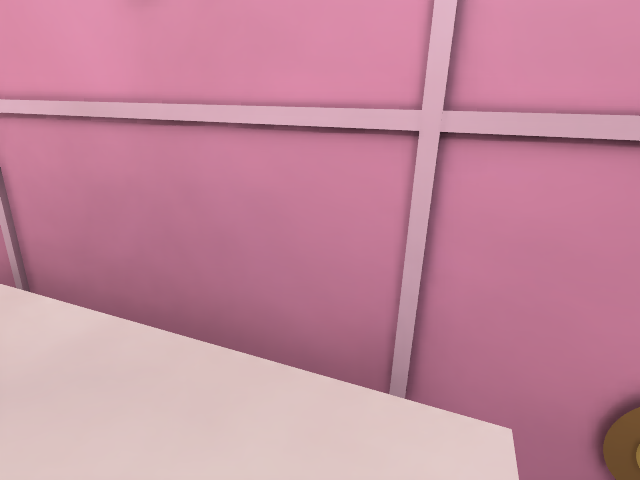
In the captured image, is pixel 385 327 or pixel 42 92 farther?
pixel 42 92

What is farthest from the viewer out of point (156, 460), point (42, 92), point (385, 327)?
point (42, 92)

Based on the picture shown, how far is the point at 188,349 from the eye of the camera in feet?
0.585

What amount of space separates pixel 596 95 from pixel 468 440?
258 mm

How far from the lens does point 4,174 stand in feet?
1.712

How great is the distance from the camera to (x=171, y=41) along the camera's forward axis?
0.367 meters

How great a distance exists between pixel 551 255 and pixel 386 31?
0.225 meters

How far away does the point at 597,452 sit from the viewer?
330 mm

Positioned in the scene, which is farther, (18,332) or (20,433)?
(18,332)

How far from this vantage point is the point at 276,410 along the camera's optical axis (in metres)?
0.143

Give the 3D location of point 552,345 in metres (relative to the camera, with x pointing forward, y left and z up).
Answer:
(0.317, -0.201, -0.091)

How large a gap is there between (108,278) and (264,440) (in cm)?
46.3

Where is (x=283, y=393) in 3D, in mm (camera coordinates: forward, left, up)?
(152, 15, -64)

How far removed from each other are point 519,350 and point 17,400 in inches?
13.88

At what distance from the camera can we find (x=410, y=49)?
29.2 centimetres

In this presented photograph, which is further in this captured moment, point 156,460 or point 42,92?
point 42,92

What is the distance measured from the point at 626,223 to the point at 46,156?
0.630m

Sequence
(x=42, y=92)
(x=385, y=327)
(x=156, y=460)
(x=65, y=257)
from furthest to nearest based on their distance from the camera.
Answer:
(x=65, y=257), (x=42, y=92), (x=385, y=327), (x=156, y=460)

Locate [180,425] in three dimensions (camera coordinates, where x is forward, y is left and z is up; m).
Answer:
(0.135, 0.051, -0.068)

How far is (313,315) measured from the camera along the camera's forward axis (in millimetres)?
399

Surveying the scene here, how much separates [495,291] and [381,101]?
19.2 centimetres

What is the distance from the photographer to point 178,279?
45.7 centimetres

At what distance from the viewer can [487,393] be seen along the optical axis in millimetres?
352
